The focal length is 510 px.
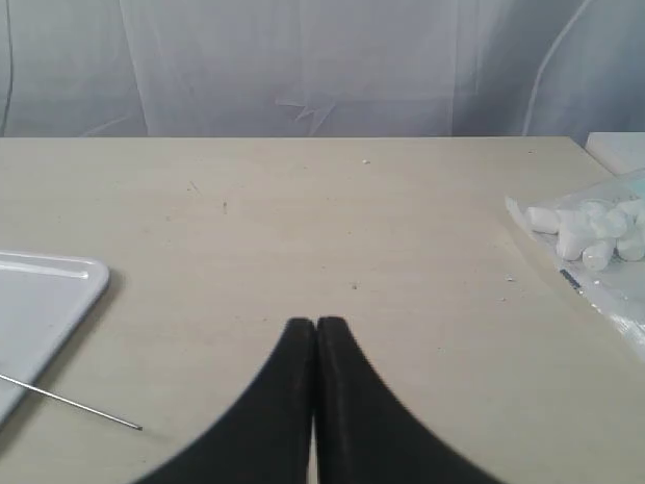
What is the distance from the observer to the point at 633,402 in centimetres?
33.5

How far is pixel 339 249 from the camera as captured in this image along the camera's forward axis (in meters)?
0.47

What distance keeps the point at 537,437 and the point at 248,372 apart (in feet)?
0.60

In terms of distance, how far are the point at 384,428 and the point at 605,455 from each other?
0.954 ft

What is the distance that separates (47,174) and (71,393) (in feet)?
1.11

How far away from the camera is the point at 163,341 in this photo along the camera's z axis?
0.37 m

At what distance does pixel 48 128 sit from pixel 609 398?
82.0 cm

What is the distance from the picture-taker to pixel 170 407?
0.32m

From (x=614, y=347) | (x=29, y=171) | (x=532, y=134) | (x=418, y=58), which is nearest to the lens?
(x=614, y=347)

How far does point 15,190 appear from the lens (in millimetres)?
546

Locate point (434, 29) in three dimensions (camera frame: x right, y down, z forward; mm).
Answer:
(158, -300, 716)

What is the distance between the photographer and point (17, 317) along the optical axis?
38.5cm

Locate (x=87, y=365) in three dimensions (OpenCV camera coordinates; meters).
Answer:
(-0.157, 0.083, 0.350)

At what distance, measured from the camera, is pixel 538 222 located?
50.2 cm

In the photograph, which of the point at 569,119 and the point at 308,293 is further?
the point at 569,119

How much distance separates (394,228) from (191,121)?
43.6 cm

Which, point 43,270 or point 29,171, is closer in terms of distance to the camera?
point 43,270

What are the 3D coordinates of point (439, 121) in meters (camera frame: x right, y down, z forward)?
(0.182, -0.188, 0.793)

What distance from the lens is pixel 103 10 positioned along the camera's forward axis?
2.287 feet

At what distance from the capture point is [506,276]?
0.44m

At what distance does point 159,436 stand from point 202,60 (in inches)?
22.71

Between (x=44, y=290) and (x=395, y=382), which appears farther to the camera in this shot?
(x=44, y=290)

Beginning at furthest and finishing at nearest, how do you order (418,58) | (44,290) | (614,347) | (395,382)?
(418,58)
(44,290)
(614,347)
(395,382)
